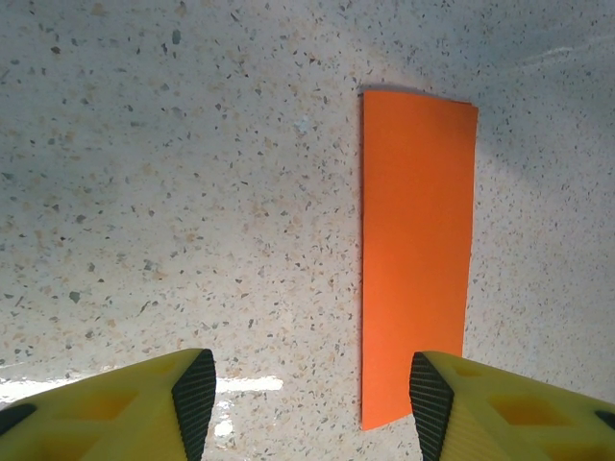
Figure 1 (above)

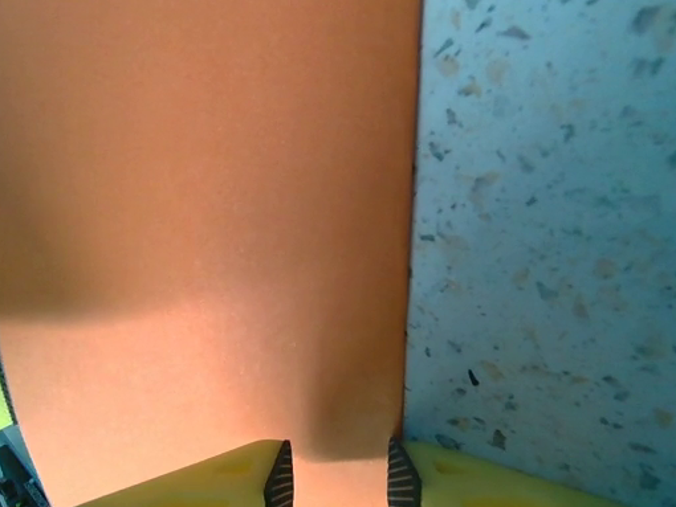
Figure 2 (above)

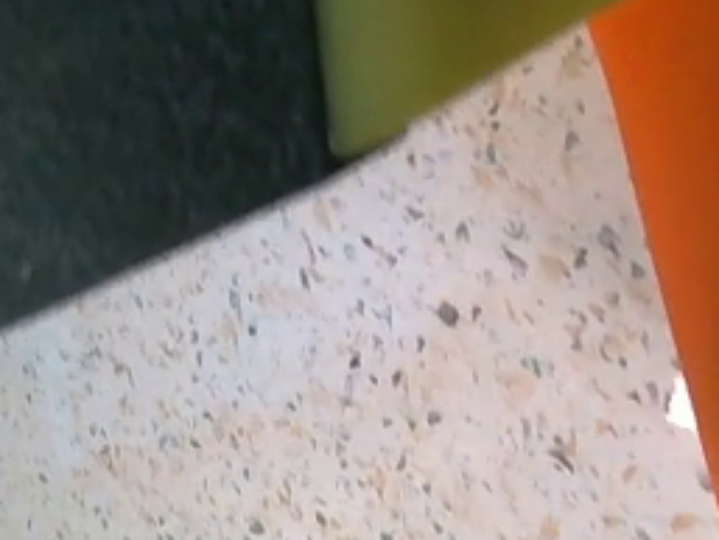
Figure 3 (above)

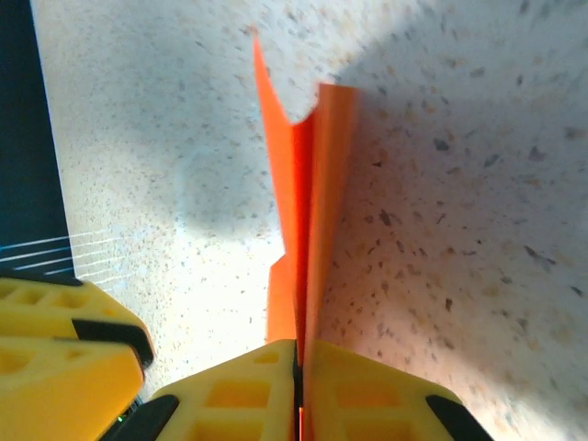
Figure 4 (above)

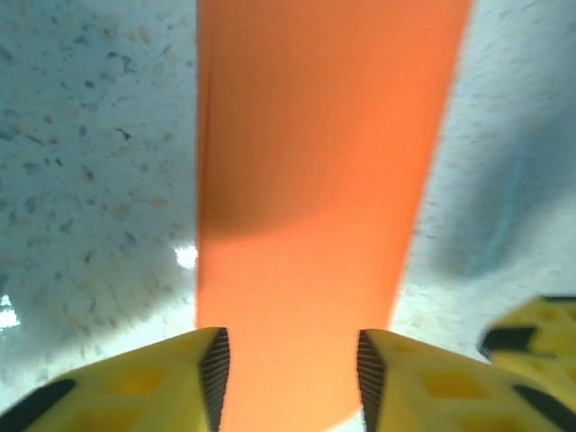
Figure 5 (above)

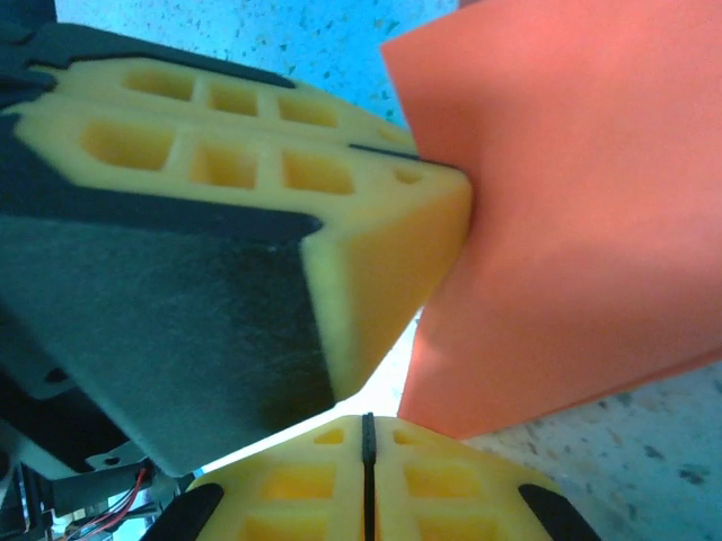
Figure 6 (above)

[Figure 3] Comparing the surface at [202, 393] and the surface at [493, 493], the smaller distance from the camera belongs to the surface at [493, 493].
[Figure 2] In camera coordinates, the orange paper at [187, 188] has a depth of 9.1 cm.
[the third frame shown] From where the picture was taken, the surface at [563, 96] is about 12.3 cm away.
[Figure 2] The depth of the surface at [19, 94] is 10.7 cm.
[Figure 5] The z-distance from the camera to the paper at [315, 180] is 11.6 cm.
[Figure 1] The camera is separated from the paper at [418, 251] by 22.8 cm.
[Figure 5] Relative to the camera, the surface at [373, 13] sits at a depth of 10.6 cm.
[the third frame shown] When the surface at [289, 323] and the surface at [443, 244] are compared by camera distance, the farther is the surface at [289, 323].
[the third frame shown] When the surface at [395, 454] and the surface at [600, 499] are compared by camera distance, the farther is the surface at [395, 454].
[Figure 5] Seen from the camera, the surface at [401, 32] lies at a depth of 11.4 cm.
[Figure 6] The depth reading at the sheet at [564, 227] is 6.5 cm.
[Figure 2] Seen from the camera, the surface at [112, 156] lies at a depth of 9.9 cm.
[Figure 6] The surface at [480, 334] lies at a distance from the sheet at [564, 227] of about 2.8 cm.
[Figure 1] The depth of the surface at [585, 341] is 37.0 cm.
